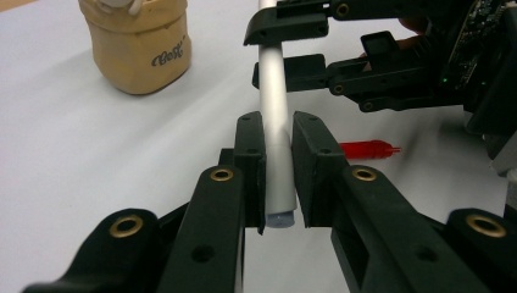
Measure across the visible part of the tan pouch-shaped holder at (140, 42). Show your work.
Actual span ≈ 7.8 cm
Edge pixels: (93, 47), (190, 47)
Span in the image = 190 - 93 = 97 px
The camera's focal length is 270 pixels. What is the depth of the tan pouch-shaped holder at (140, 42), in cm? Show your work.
Distance from the camera = focal length · actual span / span in the image = 270 · 7.8 / 97 = 21.7 cm
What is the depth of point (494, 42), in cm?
11.8
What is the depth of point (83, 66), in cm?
25.4
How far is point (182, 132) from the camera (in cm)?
21.8
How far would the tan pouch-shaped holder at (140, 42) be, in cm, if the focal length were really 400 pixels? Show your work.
Distance from the camera = focal length · actual span / span in the image = 400 · 7.8 / 97 = 32.2 cm
